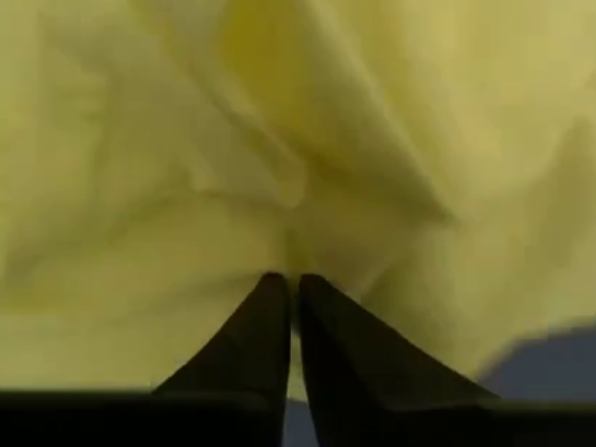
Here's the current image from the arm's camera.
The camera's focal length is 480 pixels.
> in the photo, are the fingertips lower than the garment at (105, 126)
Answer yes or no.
Yes.
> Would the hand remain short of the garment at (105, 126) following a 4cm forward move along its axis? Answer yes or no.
no
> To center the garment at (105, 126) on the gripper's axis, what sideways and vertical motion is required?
Move the gripper 0.046m to the left and 0.033m up.
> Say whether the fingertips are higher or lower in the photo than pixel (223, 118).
The fingertips are lower in the photo.
